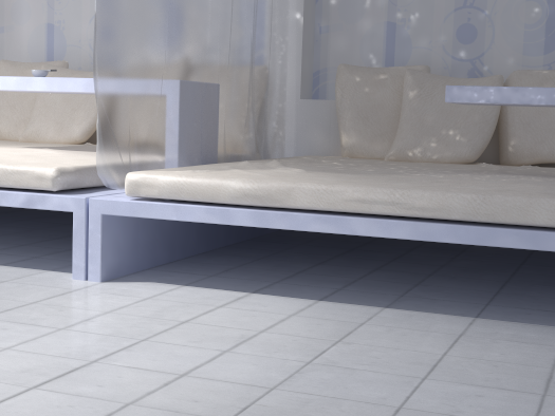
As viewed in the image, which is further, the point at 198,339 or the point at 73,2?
the point at 73,2

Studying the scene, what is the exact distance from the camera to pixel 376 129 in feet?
16.0

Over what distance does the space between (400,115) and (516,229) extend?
6.95 feet

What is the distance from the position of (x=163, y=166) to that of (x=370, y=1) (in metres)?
1.89

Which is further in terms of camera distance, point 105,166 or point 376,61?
point 376,61

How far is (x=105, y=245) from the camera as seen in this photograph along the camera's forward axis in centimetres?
334

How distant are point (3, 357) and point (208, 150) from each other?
208cm

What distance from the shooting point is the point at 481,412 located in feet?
6.59

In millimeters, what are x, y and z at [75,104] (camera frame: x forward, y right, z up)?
(5416, -1170, 603)

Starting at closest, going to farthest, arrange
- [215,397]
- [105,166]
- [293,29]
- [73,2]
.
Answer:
[215,397] < [105,166] < [293,29] < [73,2]

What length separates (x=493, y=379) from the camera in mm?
2266

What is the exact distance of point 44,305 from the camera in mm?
2910

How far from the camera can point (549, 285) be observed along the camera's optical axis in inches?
142

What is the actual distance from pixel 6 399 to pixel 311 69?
11.8 ft

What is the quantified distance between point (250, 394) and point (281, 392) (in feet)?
0.25

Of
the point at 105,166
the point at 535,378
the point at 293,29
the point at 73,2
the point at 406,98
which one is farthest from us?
the point at 73,2

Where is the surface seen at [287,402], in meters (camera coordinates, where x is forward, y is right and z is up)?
(2.02, 0.02, -0.42)

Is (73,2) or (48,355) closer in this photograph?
(48,355)

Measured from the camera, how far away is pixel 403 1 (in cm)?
510

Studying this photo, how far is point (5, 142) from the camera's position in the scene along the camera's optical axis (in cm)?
538

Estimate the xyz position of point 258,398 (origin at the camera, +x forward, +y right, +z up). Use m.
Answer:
(2.04, -0.04, -0.42)

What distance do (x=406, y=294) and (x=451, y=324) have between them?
18.8 inches

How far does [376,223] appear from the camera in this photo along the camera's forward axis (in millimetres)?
2948
